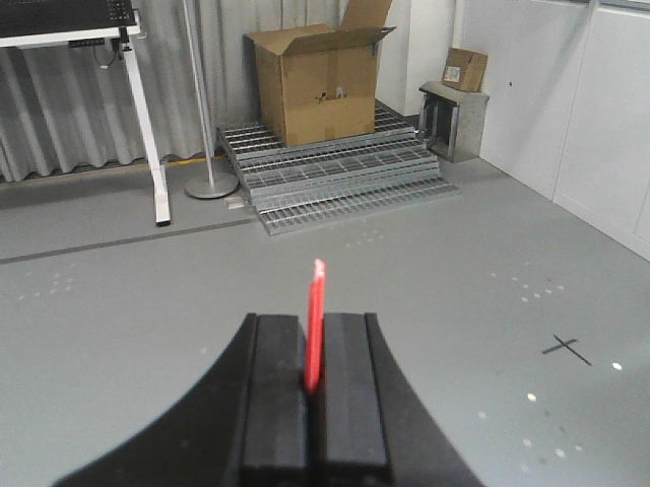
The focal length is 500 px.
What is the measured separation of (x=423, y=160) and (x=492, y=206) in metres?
0.392

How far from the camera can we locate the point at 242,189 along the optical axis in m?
2.481

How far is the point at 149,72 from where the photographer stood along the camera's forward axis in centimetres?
258.4

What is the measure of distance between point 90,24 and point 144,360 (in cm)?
120.1

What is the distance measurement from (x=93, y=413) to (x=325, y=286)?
0.785 meters

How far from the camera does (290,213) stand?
2237mm

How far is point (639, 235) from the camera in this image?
189.1 centimetres

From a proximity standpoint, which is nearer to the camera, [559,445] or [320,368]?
[320,368]

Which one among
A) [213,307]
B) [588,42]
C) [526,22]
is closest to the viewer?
[213,307]

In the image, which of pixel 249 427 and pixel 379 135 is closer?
pixel 249 427

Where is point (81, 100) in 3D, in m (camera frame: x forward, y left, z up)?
(2.503, 1.144, 0.591)

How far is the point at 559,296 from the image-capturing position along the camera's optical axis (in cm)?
170.2

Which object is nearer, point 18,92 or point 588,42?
point 588,42

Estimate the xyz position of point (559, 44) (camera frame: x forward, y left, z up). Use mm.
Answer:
(2087, -1016, 727)

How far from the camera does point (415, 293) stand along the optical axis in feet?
5.721

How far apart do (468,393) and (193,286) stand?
993 mm

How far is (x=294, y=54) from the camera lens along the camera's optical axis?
86.79 inches

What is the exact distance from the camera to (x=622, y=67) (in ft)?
5.981

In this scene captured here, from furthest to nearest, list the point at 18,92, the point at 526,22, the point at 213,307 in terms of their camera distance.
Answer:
the point at 18,92
the point at 526,22
the point at 213,307

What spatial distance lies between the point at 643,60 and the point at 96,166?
97.89 inches

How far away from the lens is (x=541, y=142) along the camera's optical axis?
7.526 ft

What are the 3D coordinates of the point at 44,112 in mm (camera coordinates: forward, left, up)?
(2473, 1313, 528)

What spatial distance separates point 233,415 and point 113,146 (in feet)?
9.292
